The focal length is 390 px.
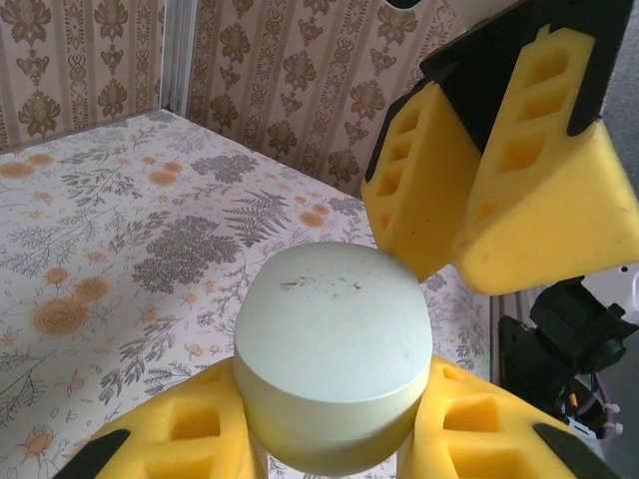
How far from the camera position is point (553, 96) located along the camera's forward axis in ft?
0.280

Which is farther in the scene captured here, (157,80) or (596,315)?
(157,80)

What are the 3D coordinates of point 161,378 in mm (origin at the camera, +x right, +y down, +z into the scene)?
(-146, 125, 348)

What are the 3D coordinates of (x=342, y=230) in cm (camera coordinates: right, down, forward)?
(3.3, -1.6, 63.3)

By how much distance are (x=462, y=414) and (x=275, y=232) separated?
1.687ft

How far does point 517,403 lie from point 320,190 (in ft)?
2.170

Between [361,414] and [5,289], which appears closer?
[361,414]

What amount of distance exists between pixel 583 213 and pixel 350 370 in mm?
56

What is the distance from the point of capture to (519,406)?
66mm

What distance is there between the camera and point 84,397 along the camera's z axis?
0.316m

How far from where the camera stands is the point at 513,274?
8.6 cm

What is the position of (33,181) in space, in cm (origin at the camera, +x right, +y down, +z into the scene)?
(-37.8, -7.7, 50.3)

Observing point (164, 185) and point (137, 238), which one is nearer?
point (137, 238)

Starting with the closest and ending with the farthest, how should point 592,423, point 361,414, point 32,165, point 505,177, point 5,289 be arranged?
point 361,414 → point 505,177 → point 5,289 → point 592,423 → point 32,165

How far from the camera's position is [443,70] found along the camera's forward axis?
134mm

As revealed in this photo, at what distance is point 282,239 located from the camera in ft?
1.855

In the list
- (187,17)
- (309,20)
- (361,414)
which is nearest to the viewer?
(361,414)

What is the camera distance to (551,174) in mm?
76

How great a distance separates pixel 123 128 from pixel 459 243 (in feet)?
2.400

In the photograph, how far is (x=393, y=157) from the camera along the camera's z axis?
0.429 ft

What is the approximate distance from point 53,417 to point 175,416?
31.2cm

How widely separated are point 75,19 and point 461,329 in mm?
723

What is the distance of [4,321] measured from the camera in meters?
0.346
